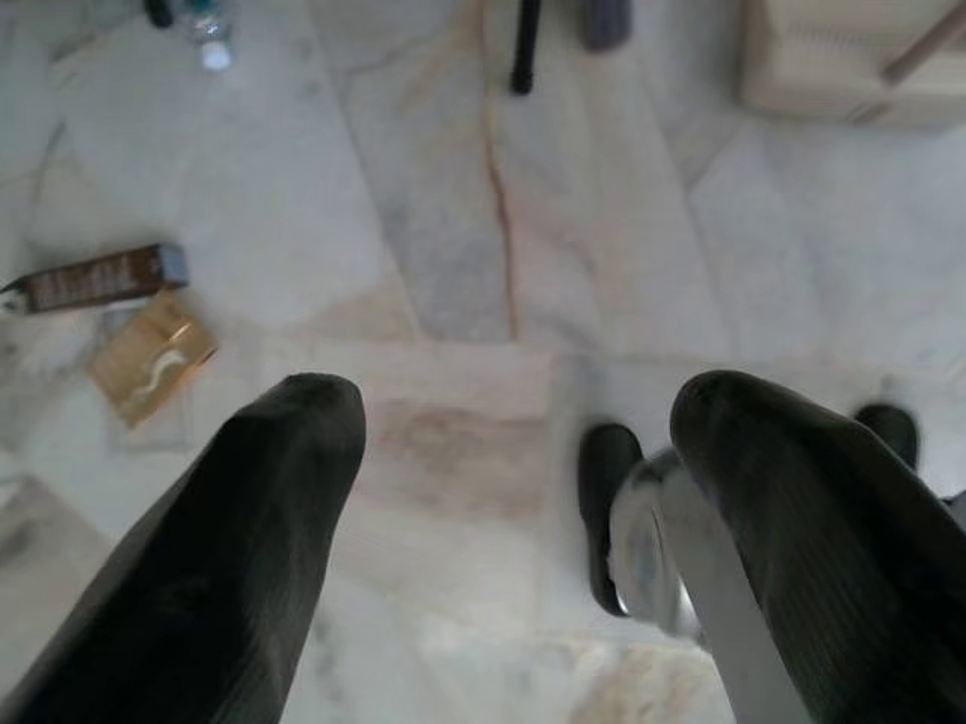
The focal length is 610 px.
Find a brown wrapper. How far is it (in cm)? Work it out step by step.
Location: (100, 278)
Endpoints: (86, 260), (98, 305)
Size in the image = √((98 - 86)² + (305 - 260)²) = 47 px
Physical size ≈ 5.2 cm
Distance from the camera = focal length × physical size / size in the image = 610 × 5.2 / 47 = 67.5 cm
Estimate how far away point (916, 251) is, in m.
0.64
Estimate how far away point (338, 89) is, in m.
0.68
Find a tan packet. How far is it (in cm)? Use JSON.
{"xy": [153, 355], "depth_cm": 68.2}
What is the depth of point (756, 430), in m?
0.08
